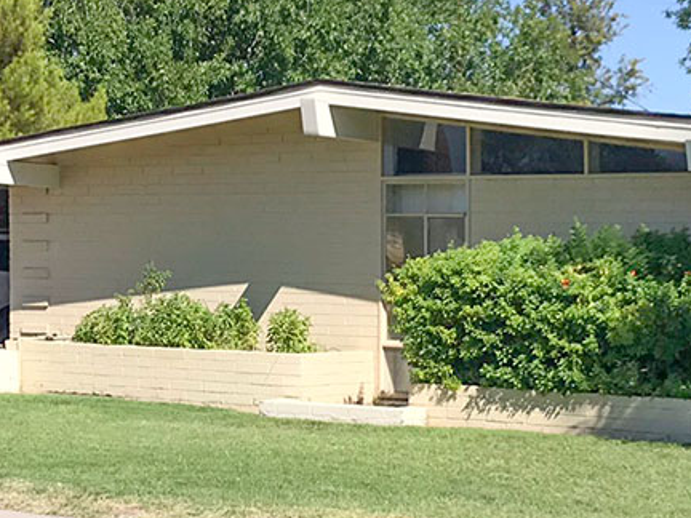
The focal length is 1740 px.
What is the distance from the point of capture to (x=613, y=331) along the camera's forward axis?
1544 centimetres

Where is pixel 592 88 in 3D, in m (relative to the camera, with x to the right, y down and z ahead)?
(8.77, -6.06, 61.34)

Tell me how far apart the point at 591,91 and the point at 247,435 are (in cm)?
4725

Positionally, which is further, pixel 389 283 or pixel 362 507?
pixel 389 283

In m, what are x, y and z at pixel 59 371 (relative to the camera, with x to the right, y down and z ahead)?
(-3.11, 1.23, 19.53)

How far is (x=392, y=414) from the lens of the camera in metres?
16.6

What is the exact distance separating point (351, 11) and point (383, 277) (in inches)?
757

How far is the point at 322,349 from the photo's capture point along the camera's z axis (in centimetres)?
1875

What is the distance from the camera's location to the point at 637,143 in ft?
53.6

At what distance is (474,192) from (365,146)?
1323mm

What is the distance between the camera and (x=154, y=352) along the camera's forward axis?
18785mm

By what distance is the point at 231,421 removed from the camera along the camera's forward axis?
16.3 metres

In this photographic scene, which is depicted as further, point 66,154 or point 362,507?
point 66,154

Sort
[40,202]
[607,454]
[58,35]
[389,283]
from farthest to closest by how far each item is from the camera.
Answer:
[58,35] → [40,202] → [389,283] → [607,454]

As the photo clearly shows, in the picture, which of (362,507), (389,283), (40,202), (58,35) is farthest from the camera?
(58,35)

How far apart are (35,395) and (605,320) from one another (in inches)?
263

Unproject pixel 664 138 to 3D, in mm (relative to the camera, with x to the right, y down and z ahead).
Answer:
(2933, -1112, 15832)

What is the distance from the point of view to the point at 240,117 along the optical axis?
59.3 ft

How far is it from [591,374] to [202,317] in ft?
16.0

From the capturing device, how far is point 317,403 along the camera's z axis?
1750 cm

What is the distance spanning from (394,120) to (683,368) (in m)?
4.64

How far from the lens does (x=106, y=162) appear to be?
67.0 ft

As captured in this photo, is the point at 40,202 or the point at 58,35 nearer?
the point at 40,202
